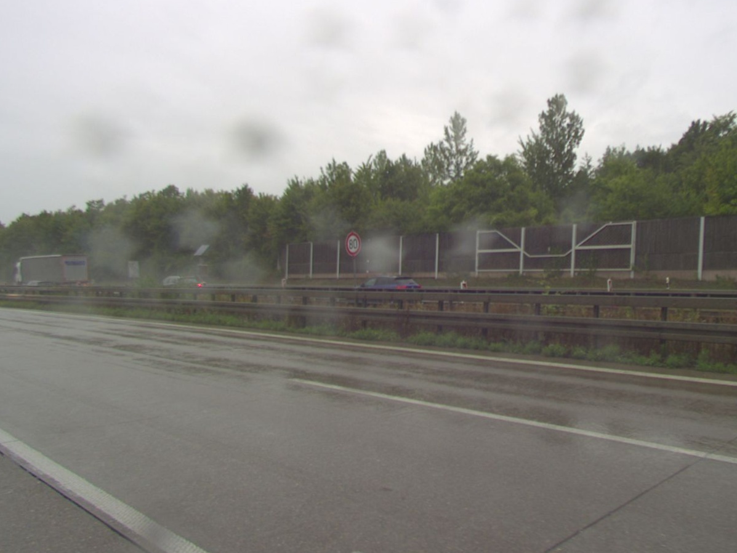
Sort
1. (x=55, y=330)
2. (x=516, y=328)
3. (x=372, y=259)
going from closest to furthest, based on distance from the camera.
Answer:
(x=516, y=328), (x=55, y=330), (x=372, y=259)

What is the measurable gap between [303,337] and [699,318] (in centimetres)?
984

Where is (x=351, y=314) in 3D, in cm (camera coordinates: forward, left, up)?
(1616, 42, -98)

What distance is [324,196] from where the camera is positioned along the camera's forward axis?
5824 centimetres

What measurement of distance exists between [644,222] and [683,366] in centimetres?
2828

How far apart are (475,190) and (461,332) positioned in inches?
1380

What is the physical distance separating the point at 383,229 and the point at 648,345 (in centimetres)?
4110

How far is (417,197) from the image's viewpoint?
7101 cm

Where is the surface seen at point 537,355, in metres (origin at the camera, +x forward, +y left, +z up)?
(11.37, -3.21, -1.45)

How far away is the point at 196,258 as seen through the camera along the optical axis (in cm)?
7478

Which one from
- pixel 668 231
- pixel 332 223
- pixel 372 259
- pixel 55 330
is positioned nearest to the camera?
pixel 55 330

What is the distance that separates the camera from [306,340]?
1476 centimetres

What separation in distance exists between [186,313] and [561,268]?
25.1 m

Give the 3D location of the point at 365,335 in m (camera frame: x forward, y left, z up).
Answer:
(15.05, 0.06, -1.39)

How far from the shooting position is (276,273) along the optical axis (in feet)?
210

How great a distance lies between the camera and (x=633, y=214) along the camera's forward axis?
36.8 metres

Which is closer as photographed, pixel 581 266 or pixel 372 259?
pixel 581 266

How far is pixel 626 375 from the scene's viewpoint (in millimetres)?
10267

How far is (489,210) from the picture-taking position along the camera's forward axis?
153 ft

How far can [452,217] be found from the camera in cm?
4915

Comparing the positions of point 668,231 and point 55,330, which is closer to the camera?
point 55,330

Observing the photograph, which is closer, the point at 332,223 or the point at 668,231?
the point at 668,231

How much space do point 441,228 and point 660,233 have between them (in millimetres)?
17806
